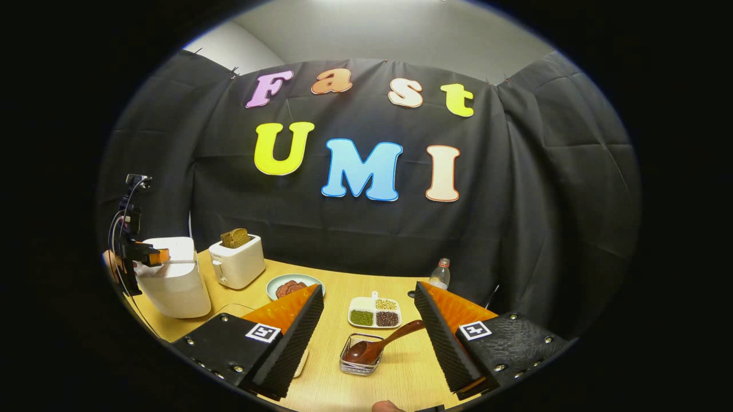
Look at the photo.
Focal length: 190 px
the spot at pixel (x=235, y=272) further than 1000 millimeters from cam no
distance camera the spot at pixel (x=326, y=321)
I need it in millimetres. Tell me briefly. The estimated depth of the spot at pixel (x=326, y=321) from the camera is 415 millimeters.
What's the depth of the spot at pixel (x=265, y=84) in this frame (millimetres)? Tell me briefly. From the viewpoint of this photo, the spot at pixel (x=265, y=84) is 747 millimeters away.
